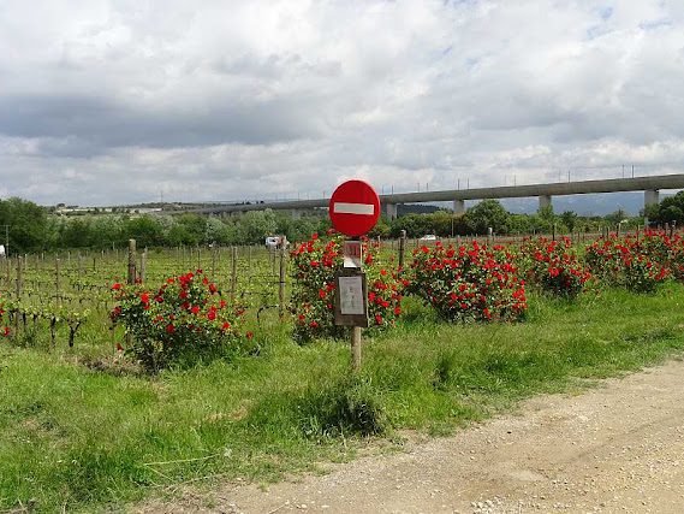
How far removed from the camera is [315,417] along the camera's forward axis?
4.99 metres

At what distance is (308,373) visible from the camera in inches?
239

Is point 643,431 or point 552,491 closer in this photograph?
point 552,491

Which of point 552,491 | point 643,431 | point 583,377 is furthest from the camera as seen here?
point 583,377

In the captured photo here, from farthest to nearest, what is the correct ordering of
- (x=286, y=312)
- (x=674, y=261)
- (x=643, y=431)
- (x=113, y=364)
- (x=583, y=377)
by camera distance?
(x=674, y=261), (x=286, y=312), (x=113, y=364), (x=583, y=377), (x=643, y=431)

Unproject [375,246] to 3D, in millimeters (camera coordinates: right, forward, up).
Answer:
(547, 9826, 174)

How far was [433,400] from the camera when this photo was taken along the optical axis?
5.53 metres

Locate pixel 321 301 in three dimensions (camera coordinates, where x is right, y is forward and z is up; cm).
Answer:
(-30, 894, -65)

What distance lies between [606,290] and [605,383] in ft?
24.1

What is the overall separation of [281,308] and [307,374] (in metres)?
4.37

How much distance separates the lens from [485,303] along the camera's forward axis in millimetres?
10042

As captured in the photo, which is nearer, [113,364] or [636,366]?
[636,366]

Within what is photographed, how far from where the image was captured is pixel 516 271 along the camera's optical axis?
36.2ft

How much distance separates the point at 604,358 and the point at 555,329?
1837 millimetres

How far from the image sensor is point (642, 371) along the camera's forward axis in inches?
271

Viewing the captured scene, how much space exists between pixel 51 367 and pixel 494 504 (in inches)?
249

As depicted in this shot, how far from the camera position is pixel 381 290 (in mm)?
8973

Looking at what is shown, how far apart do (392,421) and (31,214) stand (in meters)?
83.7

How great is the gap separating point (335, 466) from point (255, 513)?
2.77 feet

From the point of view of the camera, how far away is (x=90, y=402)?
247 inches

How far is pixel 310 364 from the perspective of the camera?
697 centimetres

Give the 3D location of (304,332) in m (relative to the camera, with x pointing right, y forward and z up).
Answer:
(-0.55, 8.93, -1.11)

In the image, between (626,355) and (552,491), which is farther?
(626,355)
